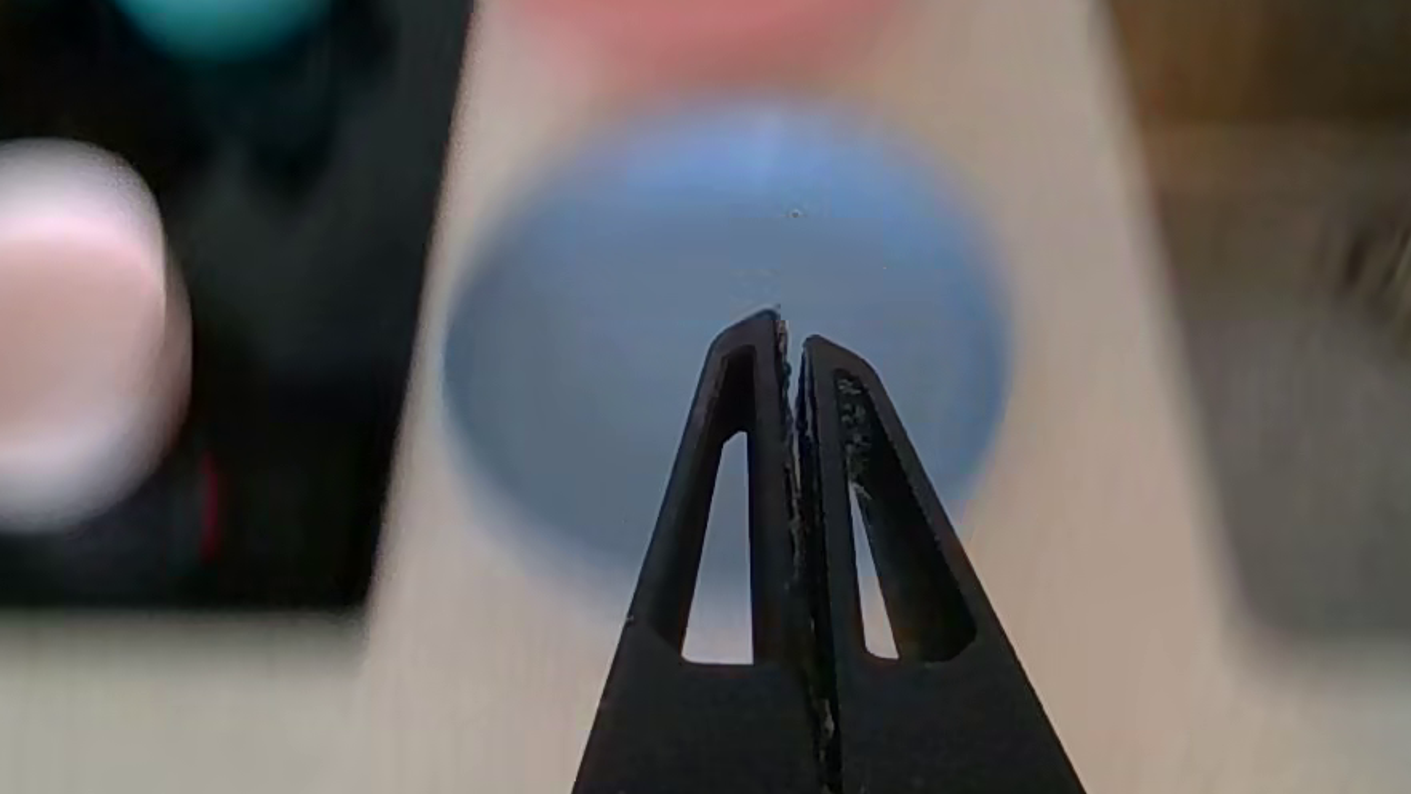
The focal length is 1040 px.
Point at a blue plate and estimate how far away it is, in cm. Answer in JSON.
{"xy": [738, 210], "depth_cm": 44.3}
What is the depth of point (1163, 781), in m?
0.326
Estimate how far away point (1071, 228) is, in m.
0.432
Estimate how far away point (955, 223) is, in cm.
40.6
